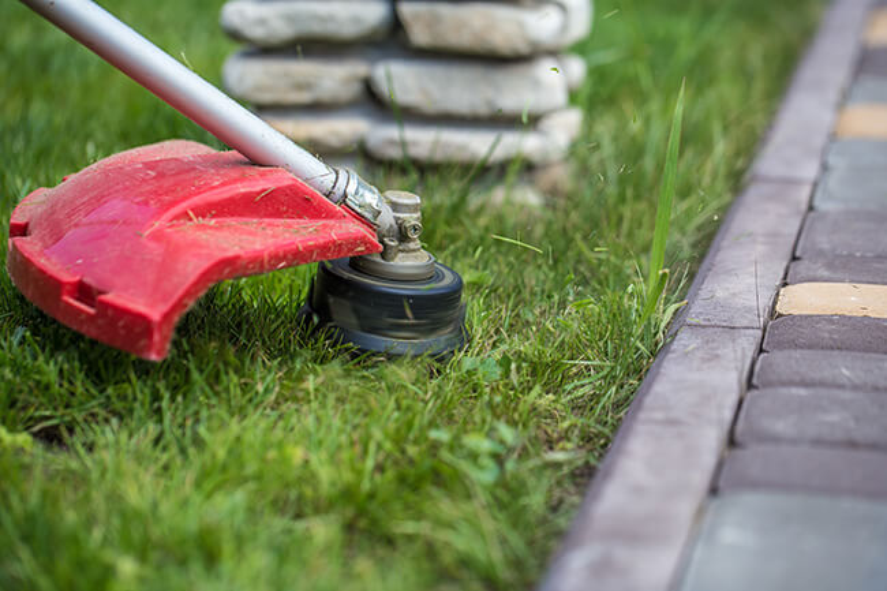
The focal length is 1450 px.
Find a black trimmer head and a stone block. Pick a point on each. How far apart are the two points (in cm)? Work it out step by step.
Black trimmer head: at (392, 294), depth ≈ 107.2 cm
Stone block: at (475, 139), depth ≈ 147.0 cm
Offset across the image ≈ 17.2 cm
Depth offset = 147.0 - 107.2 = 39.8 cm
Total distance = √(offset across the image² + depth offset²) = √(17.2² + 39.8²) = 43.4 cm
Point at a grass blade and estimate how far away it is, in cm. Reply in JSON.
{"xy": [666, 204], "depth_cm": 109.0}
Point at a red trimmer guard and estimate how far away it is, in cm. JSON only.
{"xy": [165, 239], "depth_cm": 97.6}
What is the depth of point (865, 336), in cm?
109.8
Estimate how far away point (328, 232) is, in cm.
102.8
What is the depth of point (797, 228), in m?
1.351
